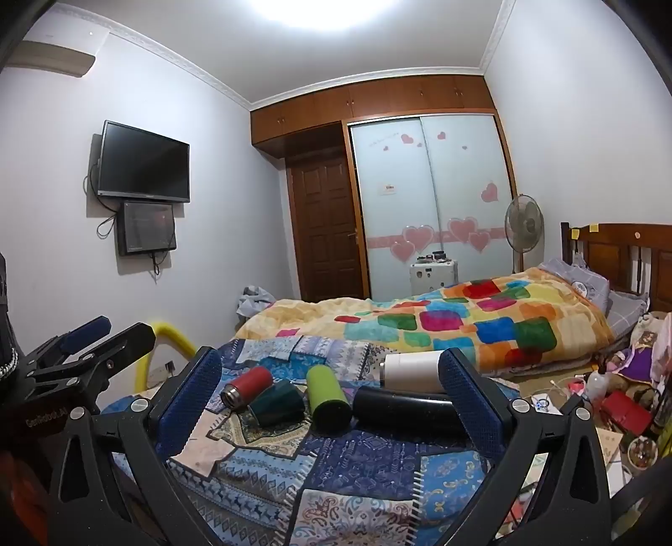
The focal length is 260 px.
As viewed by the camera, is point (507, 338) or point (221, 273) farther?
point (221, 273)

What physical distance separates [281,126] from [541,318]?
2.710 metres

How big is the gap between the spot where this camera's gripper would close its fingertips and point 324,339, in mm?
707

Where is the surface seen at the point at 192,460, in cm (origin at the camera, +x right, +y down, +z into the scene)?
(-21.2, 28.3, 28.8)

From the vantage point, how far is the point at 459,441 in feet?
0.951

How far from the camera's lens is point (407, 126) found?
6.754 feet

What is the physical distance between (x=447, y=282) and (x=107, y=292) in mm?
2190

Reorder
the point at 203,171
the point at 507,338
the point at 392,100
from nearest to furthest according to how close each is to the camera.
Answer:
the point at 507,338 → the point at 203,171 → the point at 392,100

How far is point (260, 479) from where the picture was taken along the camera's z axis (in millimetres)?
264

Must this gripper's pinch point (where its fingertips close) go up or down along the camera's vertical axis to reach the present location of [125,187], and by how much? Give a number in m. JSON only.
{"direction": "up", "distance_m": 0.520}

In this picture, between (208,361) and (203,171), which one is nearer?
(208,361)

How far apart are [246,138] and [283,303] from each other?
2.084m

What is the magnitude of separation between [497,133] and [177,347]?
10.400ft

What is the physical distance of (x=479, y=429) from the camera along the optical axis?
0.224 feet

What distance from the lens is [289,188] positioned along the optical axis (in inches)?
121.35

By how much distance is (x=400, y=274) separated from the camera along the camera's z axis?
231.3 centimetres

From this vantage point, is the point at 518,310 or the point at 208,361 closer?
the point at 208,361

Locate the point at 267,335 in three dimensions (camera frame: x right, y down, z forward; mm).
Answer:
(-234, 218, 964)

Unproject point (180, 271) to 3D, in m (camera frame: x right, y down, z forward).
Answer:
(-0.972, -0.045, 1.509)

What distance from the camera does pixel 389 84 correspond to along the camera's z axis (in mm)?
1979

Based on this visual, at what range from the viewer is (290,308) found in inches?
45.03

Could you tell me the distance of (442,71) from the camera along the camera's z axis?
5.873 feet

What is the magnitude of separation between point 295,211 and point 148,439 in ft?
10.519

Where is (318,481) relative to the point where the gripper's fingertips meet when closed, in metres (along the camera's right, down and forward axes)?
(-0.014, 0.226, 0.133)

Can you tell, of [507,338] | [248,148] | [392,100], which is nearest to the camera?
[507,338]

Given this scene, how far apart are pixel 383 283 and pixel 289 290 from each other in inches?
49.48

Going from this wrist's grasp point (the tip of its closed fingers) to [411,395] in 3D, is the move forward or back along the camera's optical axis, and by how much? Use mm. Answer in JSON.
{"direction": "forward", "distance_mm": 224}
